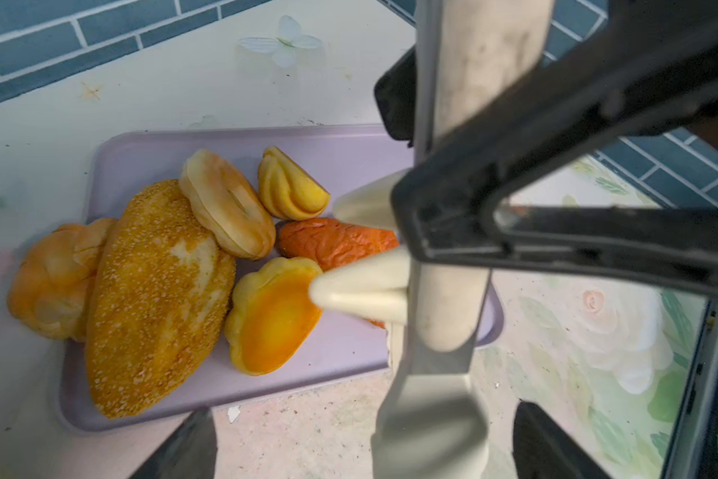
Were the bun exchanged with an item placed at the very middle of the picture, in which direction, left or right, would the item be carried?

left

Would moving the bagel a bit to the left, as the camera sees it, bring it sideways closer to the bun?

yes

